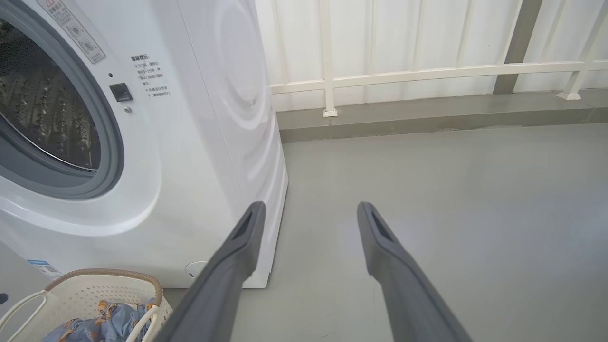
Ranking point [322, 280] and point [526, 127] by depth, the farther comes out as point [526, 127].
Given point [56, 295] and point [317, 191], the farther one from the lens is point [317, 191].
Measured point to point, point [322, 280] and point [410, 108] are 37.8 inches apart.
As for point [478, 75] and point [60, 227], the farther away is point [478, 75].
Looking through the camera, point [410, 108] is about 45.4 inches away.
